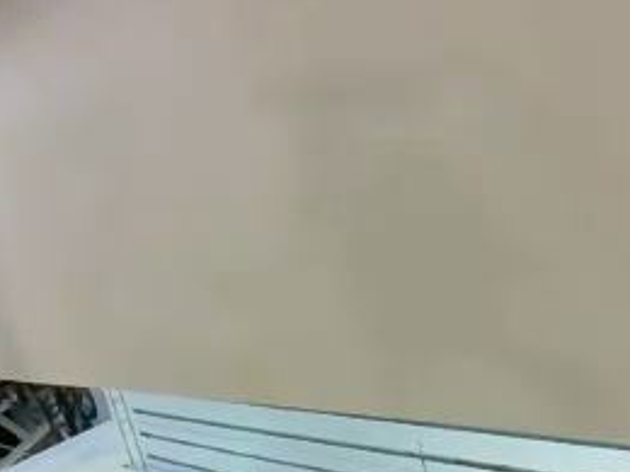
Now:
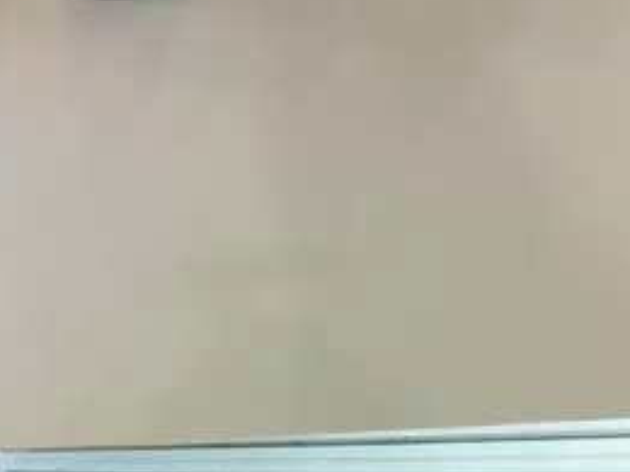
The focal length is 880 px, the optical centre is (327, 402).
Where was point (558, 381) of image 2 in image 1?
out of view
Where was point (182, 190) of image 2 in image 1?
[374, 100]
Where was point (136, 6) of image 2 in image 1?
out of view
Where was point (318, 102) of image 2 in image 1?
out of view
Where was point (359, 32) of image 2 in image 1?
out of view
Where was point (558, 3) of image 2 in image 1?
out of view
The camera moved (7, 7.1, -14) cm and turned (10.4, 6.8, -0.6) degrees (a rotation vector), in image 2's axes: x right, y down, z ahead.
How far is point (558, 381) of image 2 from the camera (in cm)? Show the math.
In image 1: out of view, so can't triangulate
Depth by eye ≈ 42.9 cm
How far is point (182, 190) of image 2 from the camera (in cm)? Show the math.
In image 1: (374, 100)
Lens distortion: too large to triangulate
Depth by eye ≈ 56.1 cm
